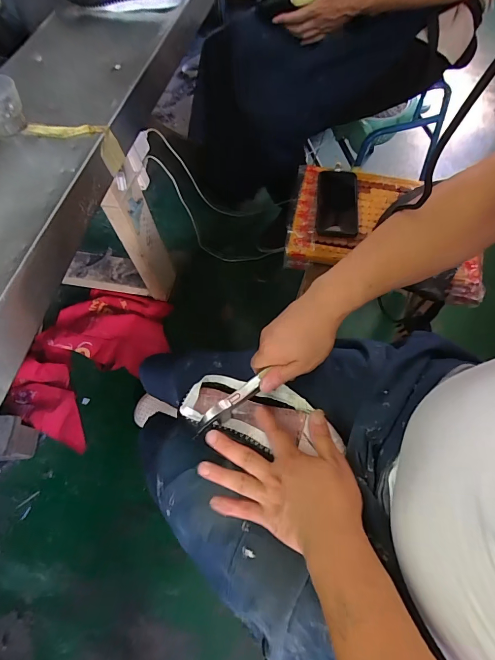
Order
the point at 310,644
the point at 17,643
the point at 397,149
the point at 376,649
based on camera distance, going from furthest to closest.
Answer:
1. the point at 397,149
2. the point at 17,643
3. the point at 310,644
4. the point at 376,649

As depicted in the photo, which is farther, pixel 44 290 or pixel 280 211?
pixel 280 211

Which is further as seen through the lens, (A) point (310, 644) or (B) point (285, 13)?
(B) point (285, 13)

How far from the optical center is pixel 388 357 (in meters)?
0.457

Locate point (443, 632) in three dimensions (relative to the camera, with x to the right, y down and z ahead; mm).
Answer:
(149, 227, 279)

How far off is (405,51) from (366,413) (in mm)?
707

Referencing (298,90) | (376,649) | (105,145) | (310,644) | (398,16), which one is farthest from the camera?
(298,90)

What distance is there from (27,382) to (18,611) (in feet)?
1.623

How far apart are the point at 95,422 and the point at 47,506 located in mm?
208

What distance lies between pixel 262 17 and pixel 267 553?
893 mm

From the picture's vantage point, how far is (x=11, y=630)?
792 mm

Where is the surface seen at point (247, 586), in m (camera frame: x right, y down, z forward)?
(0.001, 0.262, 0.385)

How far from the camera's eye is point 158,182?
124.4 centimetres

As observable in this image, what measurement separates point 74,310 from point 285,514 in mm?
909

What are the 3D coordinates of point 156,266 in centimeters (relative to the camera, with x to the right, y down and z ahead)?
(-24.2, -17.6, 94.4)

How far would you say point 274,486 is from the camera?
374 mm

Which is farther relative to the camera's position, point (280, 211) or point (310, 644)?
point (280, 211)

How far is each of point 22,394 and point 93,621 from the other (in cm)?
55.0

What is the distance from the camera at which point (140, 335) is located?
40.77 inches

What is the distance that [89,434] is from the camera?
3.161 feet

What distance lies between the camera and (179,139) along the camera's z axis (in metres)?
1.236

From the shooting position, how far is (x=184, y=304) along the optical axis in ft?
3.789

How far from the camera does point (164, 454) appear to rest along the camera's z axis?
50.1cm
